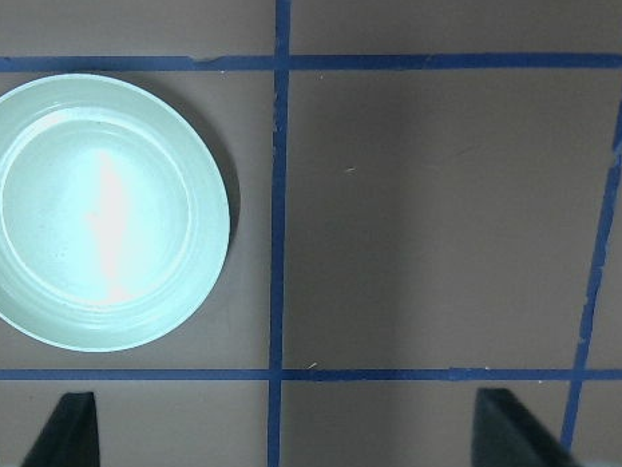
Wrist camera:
the mint-green plate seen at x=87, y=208 alignment move from the gripper axis:
left: 0.128 m and up: 0.008 m
the mint-green plate forward distance from tips along the tool axis:
0.297 m
